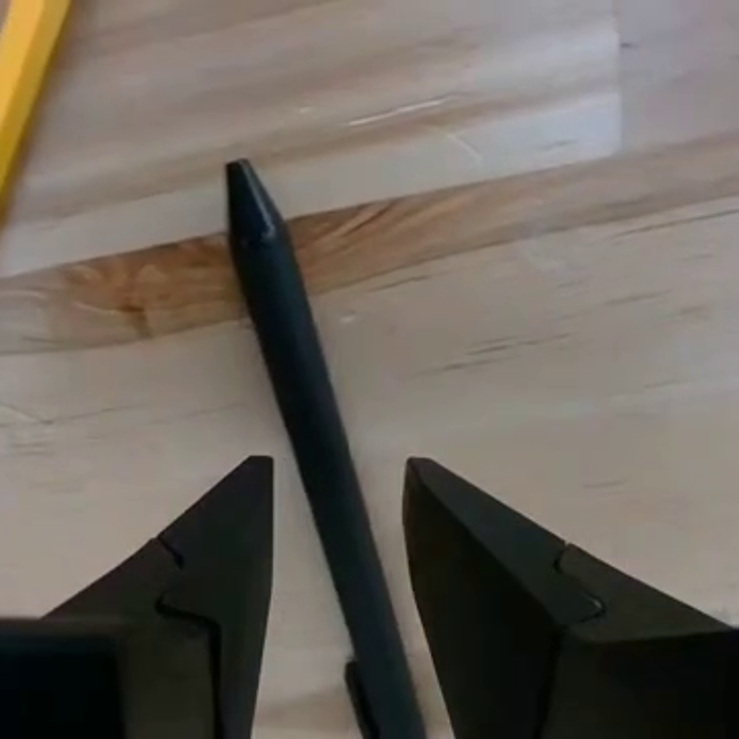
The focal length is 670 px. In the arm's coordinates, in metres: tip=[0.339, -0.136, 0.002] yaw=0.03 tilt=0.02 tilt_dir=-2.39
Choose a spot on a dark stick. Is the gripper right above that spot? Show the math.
Dark stick: at (380, 686)
Spot straight below the gripper: (345, 465)
Gap right in the picture: about 0.008 m
Gap up in the picture: about -0.051 m
Picture right, in the arm's axes = (cos(yaw), sin(yaw)) = (cos(0.03), sin(0.03)) = (1.000, 0.030)
Picture up, in the arm's axes = (-sin(yaw), cos(yaw)) = (-0.030, 1.000)
Move = gap right * picture right + gap up * picture up = 0.008 * (1.000, 0.030) + (-0.051) * (-0.030, 1.000) = (0.010, -0.051) m
Target = tip + move = (0.339, -0.136) + (0.010, -0.051) = (0.349, -0.187) m
Distance to move = sqrt(0.010^2 + (-0.051)^2) = 0.052 m
Lined up (within 0.02 m)? 0.052 >= 0.02, so no
